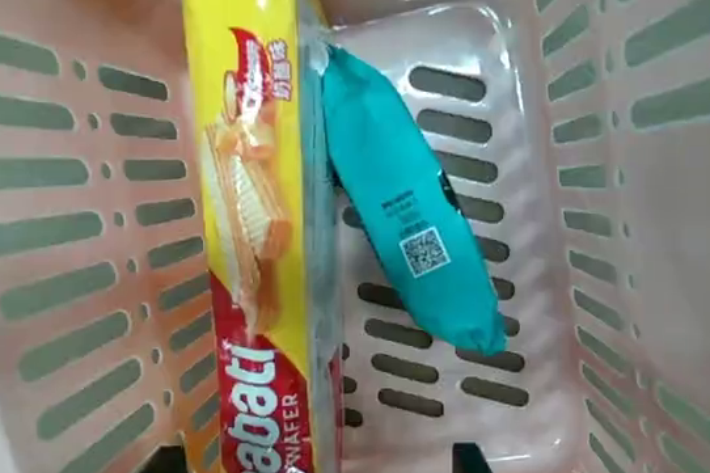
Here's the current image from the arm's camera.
[request] If the end effector travels 2 cm straight along where it's pointed, does it stop short of the small teal packet at pixel (394,181)?
(A) No (B) Yes
[reply] (B)
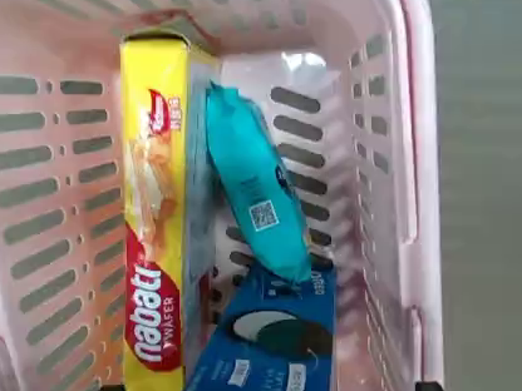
[request] If the end effector travels 9 cm straight along where it's pointed, does it stop short of the small teal packet at pixel (266,207)?
(A) No (B) Yes
[reply] (B)
